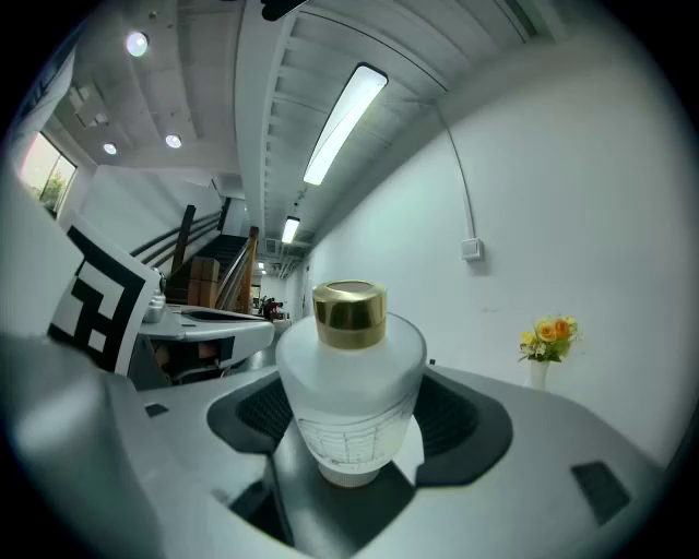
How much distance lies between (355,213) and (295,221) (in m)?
1.080

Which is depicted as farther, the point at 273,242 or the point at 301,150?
the point at 273,242

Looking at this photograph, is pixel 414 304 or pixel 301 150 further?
pixel 301 150

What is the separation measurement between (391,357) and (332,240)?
8.224 ft

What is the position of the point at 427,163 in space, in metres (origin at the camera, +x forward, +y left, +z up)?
(0.906, -0.509, 0.799)

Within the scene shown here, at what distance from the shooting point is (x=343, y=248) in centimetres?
203.7

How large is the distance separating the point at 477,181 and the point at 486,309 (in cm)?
60.8

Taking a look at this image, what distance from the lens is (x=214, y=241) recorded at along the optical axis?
344.7 cm

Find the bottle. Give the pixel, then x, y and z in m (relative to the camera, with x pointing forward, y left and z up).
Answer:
(350, 383), at (0.054, 0.000, -0.036)

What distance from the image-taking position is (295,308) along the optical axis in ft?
14.758

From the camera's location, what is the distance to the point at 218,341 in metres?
0.098

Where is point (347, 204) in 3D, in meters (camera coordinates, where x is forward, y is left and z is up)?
(2.083, 0.048, 1.041)

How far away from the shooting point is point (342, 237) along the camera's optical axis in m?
2.120

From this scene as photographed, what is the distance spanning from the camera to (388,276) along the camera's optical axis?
1.196 meters

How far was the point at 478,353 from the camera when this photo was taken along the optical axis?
56.9 centimetres

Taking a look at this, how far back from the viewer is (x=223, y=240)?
11.680 ft

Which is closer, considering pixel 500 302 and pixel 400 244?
pixel 500 302

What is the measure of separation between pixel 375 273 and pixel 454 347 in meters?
0.830
